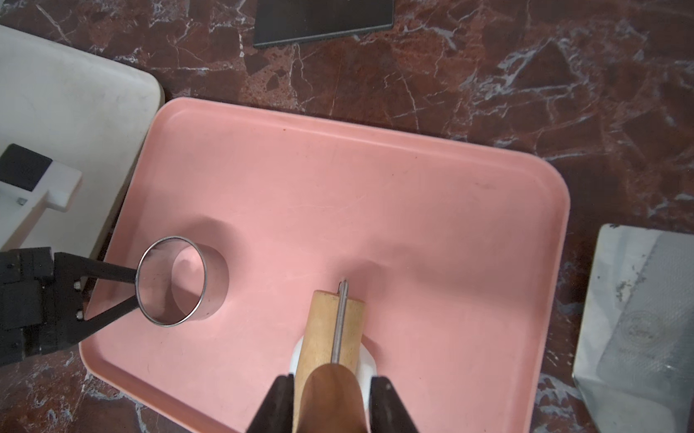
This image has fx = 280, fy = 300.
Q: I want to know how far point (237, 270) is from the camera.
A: 9.8 in
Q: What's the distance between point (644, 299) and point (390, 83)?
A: 9.2 in
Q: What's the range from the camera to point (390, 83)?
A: 10.3 in
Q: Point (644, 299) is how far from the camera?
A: 7.5 in
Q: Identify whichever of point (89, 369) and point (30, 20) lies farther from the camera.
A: point (30, 20)
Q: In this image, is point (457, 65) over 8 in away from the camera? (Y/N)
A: Y
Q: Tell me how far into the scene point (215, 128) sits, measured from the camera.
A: 11.2 in
